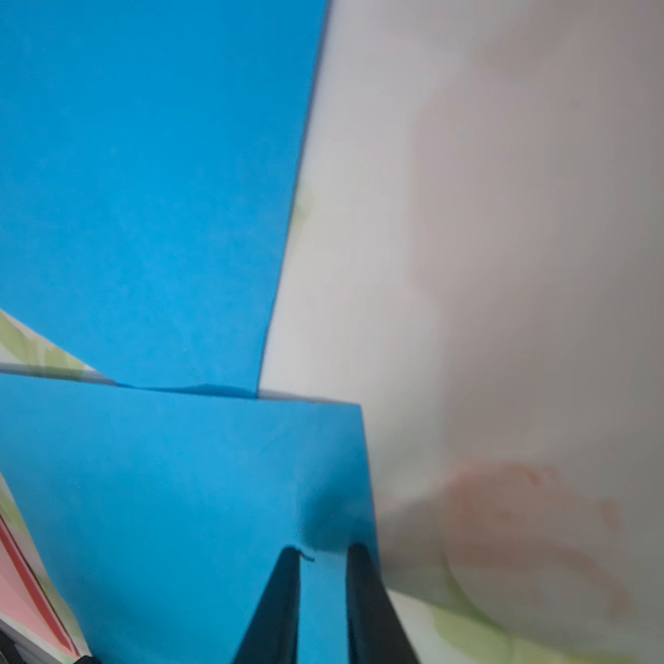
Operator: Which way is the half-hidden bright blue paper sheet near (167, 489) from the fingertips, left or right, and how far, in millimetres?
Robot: Left: 53 mm.
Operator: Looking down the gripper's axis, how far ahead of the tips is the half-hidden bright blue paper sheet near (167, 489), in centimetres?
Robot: 2.7 cm.
